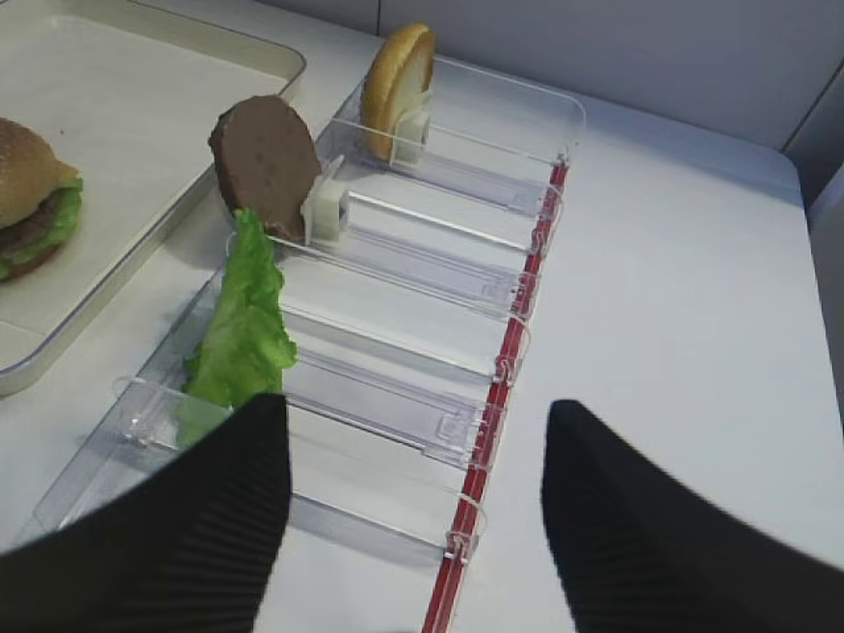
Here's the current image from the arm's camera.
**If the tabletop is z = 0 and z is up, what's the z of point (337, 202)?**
43 mm

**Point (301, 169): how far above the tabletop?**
42 mm

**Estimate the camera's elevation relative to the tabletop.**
303 mm

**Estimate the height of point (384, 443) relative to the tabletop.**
0 mm

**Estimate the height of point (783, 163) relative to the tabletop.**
0 mm

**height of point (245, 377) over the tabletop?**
56 mm

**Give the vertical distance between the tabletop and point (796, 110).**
40 mm

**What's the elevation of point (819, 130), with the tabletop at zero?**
31 mm

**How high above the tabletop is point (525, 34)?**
35 mm

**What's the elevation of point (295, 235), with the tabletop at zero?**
21 mm

